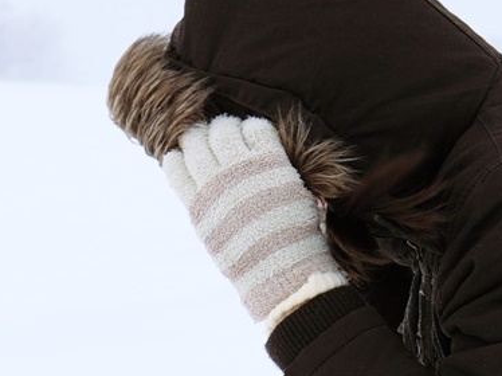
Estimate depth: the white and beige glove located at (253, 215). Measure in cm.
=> ~117.0 cm.
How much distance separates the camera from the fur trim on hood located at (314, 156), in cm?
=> ~116.5 cm.
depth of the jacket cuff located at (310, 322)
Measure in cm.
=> ~116.6 cm.
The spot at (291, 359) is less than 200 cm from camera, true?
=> Yes.
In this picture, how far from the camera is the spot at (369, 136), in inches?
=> ~46.1 in.
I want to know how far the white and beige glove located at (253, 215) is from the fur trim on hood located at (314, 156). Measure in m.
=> ~0.066 m.
